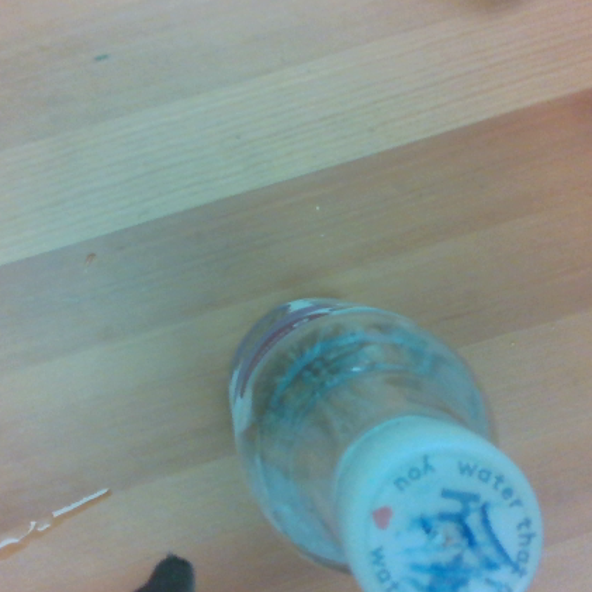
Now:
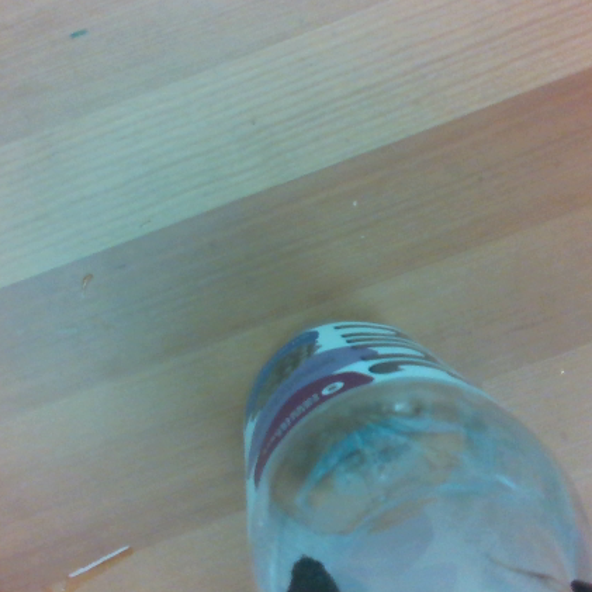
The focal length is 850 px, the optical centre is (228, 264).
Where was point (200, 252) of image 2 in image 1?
[187, 240]
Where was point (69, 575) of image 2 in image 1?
[54, 514]
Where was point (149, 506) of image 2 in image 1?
[129, 456]
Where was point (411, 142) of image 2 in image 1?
[366, 162]
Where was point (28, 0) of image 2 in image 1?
[61, 28]
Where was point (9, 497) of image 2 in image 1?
[8, 440]
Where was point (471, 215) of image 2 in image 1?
[413, 224]
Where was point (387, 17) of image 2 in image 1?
[350, 61]
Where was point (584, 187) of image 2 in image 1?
[505, 207]
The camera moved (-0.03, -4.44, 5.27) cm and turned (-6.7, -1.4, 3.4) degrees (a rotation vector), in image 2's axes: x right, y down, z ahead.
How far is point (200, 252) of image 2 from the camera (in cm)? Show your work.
Same point in image 1: (187, 240)
Lens distortion: small
Corrected for the turn = (187, 240) rotated by (6.7, 1.4, -3.4) degrees = (203, 142)
Disparity in y = 142 - 252 = -110 px
Pixels from centre = 142 - 264 = -122 px
Depth = (focal length * move down - pixels from centre * move ahead) / disparity = (850 * (-4.44) - (-122) * 5.27) / (-110) = (-3774 - (-642.94)) / (-110) = -3131.06 / (-110) = 28.5 cm
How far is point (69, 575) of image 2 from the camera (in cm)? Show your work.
Same point in image 1: (54, 514)
Lens distortion: small
Corrected for the turn = (54, 514) rotated by (6.7, 1.4, -3.4) degrees = (92, 417)
Disparity in y = 417 - 575 = -158 px
Pixels from centre = 417 - 264 = 153 px
Depth = (focal length * move down - pixels from centre * move ahead) / disparity = (850 * (-4.44) - 153 * 5.27) / (-158) = (-3774 - 806.31) / (-158) = -4580.31 / (-158) = 29.0 cm
